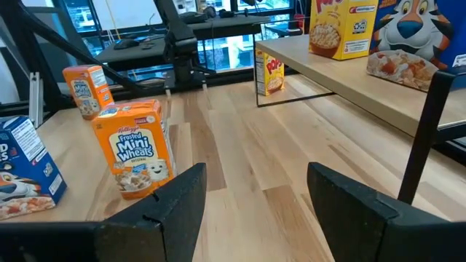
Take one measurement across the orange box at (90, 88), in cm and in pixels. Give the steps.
Actual size ~ 8.5 cm
Edge pixels: (73, 96), (106, 82)
Apparent size = sqrt((106 - 73)**2 + (96 - 82)**2) = 36 px
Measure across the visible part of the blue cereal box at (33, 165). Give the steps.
Actual size ~ 11.4 cm
Edge pixels: (33, 126), (33, 211)
Apparent size = 211 - 126 = 85 px
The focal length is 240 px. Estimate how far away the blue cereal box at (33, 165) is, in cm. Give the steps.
Depth = focal length * actual size / apparent size = 240 * 11.4 / 85 = 32.2 cm
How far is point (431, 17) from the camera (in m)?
0.170
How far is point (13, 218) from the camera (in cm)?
30.8
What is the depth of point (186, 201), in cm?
7.7
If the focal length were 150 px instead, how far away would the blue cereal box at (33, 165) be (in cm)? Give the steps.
Depth = focal length * actual size / apparent size = 150 * 11.4 / 85 = 20.1 cm
